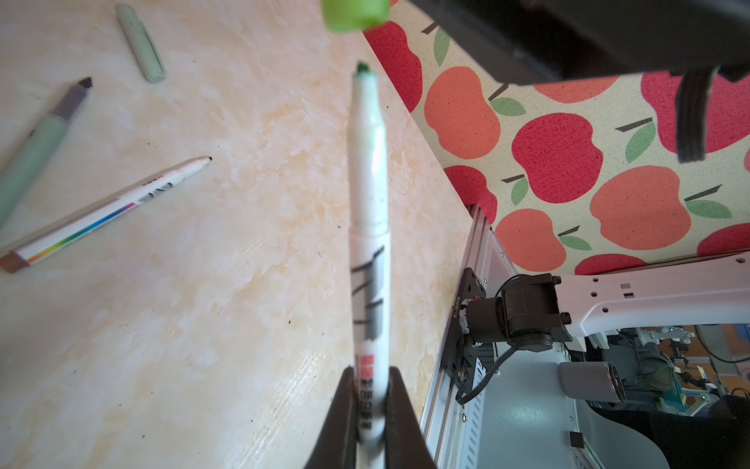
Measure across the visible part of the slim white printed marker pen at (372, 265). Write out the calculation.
Real span ≈ 1.0 cm
Edges: (349, 265), (390, 265)
Span in the image = 390 - 349 = 41 px
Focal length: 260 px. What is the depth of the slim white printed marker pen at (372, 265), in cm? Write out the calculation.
Depth = focal length · real span / span in the image = 260 · 1.0 / 41 = 6.3 cm
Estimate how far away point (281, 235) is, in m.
0.259
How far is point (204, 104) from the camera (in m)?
0.244
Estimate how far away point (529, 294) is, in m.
0.357
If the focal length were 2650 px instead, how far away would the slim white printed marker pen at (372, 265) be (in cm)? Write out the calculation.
Depth = focal length · real span / span in the image = 2650 · 1.0 / 41 = 64.6 cm
